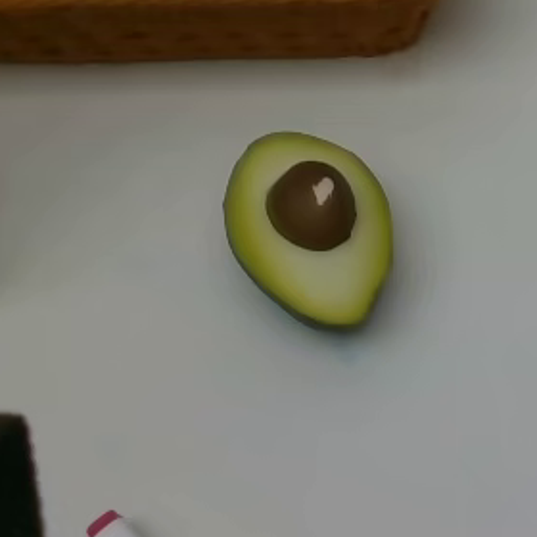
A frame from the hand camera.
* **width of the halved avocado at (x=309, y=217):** 72 mm
